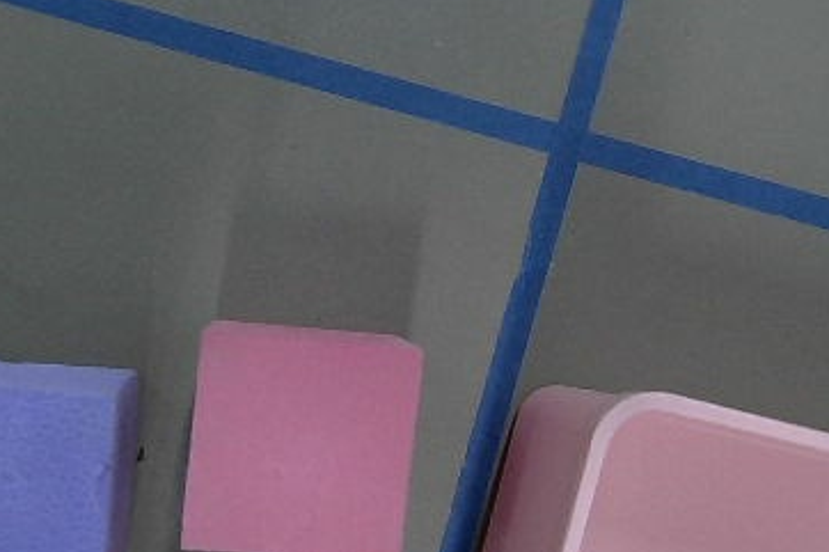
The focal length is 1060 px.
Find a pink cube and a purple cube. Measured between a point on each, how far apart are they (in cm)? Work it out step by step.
Pink cube: pixel (303, 411), depth ≈ 28.2 cm
Purple cube: pixel (12, 456), depth ≈ 27.8 cm
Difference across the image ≈ 7.7 cm
Depth difference = 28.2 - 27.8 = 0.4 cm
Straight-line distance = √(difference across the image² + depth difference²) = √(7.7² + 0.4²) = 7.7 cm
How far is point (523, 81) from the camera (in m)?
0.34
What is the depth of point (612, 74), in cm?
34.1
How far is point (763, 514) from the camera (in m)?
0.35
